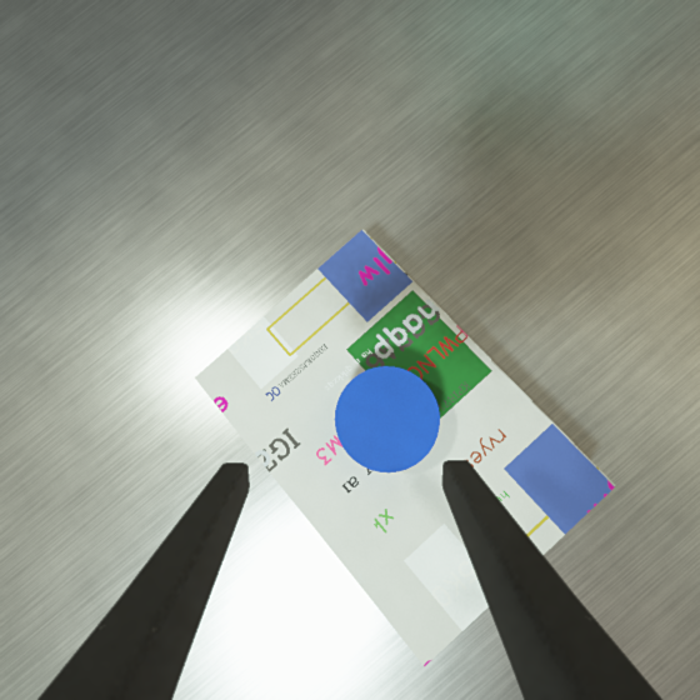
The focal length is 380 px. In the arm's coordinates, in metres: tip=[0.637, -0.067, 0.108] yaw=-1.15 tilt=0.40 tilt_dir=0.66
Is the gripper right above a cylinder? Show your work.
Cylinder: pixel (386, 419)
Spot straight below the gripper: (362, 444)
Gap right in the picture ≈ 0.012 m
Gap up in the picture ≈ 0.011 m
Picture right, in the arm's axes = (cos(yaw), sin(yaw)) = (cos(-1.15), sin(-1.15)) = (0.408, -0.913)
Picture up, in the arm's axes = (-sin(yaw), cos(yaw)) = (0.913, 0.408)
Move = gap right × picture right + gap up × picture up = 0.012 × (0.408, -0.913) + 0.011 × (0.913, 0.408) = (0.015, -0.006) m
Goal = tip + move = (0.637, -0.067) + (0.015, -0.006) = (0.652, -0.073) m
Distance to move = √(0.015² + (-0.006)²) = 0.016 m
Lined up (within 0.02 m)? 0.016 < 0.02, so yes
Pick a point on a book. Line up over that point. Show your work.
Book: pixel (410, 506)
Spot straight below the gripper: (362, 444)
Gap right in the picture ≈ 0.023 m
Gap up in the picture ≈ -0.033 m
Picture right, in the arm's axes = (cos(yaw), sin(yaw)) = (cos(-1.15), sin(-1.15)) = (0.408, -0.913)
Picture up, in the arm's axes = (-sin(yaw), cos(yaw)) = (0.913, 0.408)
Move = gap right × picture right + gap up × picture up = 0.023 × (0.408, -0.913) + (-0.033) × (0.913, 0.408) = (-0.021, -0.034) m
Goal = tip + move = (0.637, -0.067) + (-0.021, -0.034) = (0.616, -0.101) m
Distance to move = √((-0.021)² + (-0.034)²) = 0.040 m
Lined up already (within 0.02 m)? 0.040 ≥ 0.02, so no
